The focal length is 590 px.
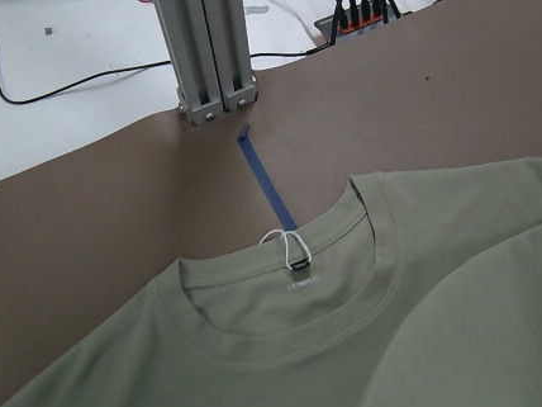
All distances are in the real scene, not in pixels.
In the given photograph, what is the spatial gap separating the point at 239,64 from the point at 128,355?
9.77 inches

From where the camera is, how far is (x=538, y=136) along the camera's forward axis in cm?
51.0

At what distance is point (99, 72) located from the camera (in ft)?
2.330

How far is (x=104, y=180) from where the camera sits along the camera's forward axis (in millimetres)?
513

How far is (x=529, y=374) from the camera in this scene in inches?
16.34

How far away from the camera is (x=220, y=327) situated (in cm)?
44.6

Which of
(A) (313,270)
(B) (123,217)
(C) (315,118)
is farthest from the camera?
(C) (315,118)

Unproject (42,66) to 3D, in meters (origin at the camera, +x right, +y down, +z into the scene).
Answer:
(-0.277, -0.166, 0.720)

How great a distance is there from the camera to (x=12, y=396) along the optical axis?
434 mm

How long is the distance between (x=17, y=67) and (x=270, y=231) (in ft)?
1.414

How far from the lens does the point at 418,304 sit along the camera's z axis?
443 millimetres

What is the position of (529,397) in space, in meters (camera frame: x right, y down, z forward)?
(0.183, 0.137, 0.408)

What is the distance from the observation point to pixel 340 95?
54.2 cm

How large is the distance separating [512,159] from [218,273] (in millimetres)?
270

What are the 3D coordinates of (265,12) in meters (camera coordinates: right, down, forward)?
(-0.007, -0.244, 0.743)

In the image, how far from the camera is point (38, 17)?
2.489 ft

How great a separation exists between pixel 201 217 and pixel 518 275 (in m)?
0.258

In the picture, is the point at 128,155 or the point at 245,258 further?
the point at 128,155

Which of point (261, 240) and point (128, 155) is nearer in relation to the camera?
point (261, 240)

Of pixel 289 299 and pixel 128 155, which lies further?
pixel 128 155

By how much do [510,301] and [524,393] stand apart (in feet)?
0.224

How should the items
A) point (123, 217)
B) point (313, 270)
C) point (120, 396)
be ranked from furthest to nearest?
point (123, 217)
point (313, 270)
point (120, 396)

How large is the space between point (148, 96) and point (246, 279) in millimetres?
318
